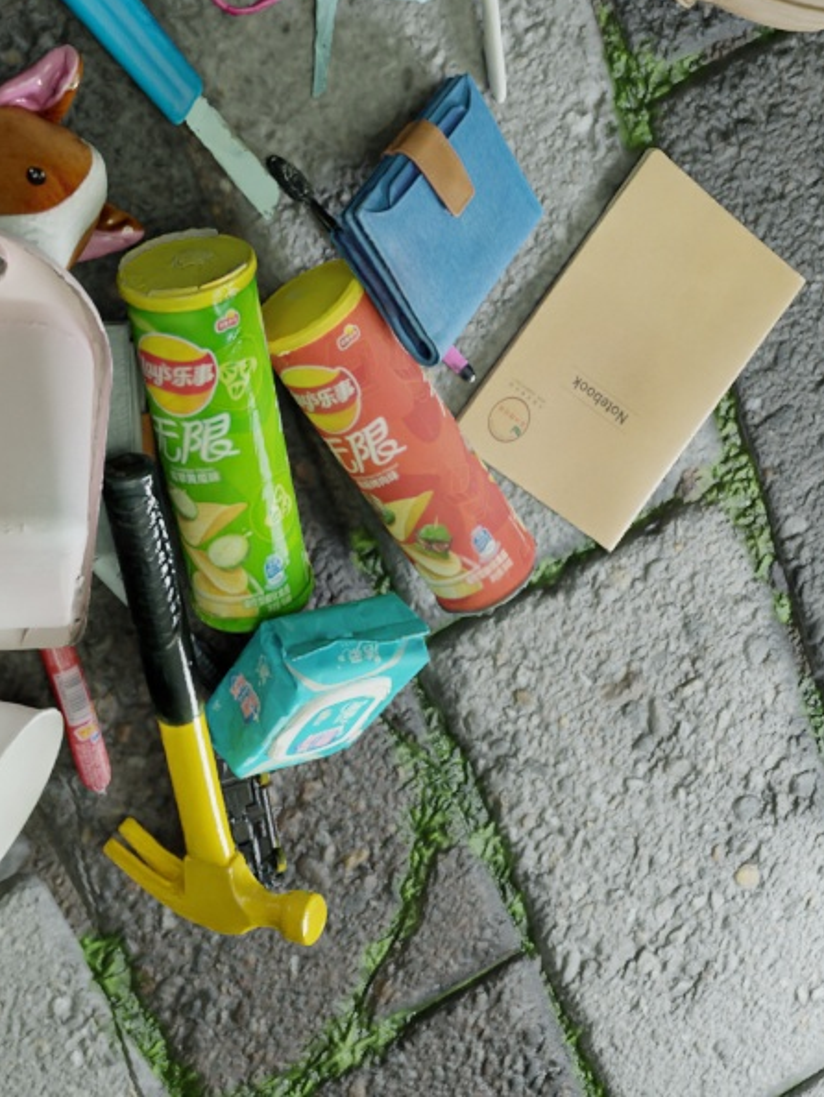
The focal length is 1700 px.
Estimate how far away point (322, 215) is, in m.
0.947
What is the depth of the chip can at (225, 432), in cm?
90.5
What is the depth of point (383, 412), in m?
0.921
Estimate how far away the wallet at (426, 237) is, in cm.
91.6
